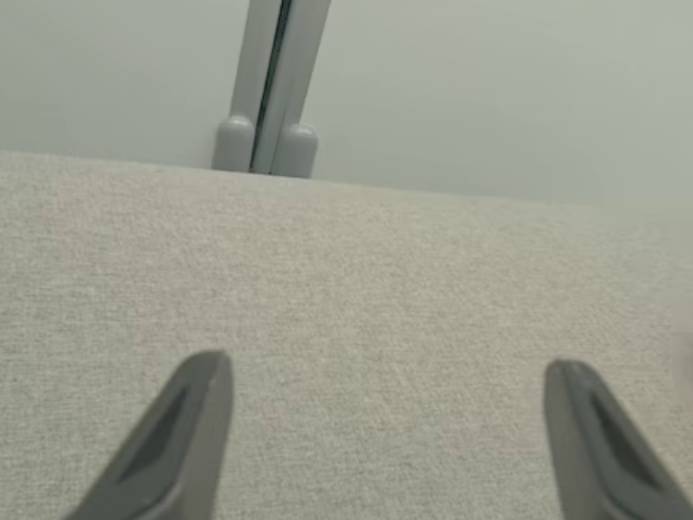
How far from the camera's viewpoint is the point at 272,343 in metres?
0.344

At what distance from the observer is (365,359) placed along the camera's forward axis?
1.157 ft

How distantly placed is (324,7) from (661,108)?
454 mm

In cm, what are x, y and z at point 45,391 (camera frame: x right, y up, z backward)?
(-11.2, -4.9, -28.9)

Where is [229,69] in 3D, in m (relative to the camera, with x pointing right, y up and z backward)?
(-0.118, 0.194, -0.824)

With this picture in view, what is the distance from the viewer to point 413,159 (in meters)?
0.951

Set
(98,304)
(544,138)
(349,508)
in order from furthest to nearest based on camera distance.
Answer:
(544,138) → (98,304) → (349,508)

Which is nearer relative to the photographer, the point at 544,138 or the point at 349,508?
the point at 349,508

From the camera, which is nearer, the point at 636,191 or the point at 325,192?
the point at 325,192

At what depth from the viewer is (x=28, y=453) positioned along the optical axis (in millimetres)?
264

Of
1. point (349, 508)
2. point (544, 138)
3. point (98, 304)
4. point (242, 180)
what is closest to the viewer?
point (349, 508)

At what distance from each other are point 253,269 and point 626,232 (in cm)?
31.8

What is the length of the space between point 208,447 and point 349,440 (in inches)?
8.76

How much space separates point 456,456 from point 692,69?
815 millimetres

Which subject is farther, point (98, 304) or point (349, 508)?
point (98, 304)

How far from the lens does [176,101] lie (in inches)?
32.50

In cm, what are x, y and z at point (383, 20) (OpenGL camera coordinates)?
(4.0, 25.1, -84.6)

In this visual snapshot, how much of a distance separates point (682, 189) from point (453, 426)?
2.858 feet

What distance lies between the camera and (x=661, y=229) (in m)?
0.607

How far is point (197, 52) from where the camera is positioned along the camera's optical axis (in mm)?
802

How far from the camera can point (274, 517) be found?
0.881 ft

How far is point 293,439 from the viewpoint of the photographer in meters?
0.300

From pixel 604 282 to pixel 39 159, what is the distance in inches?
13.57
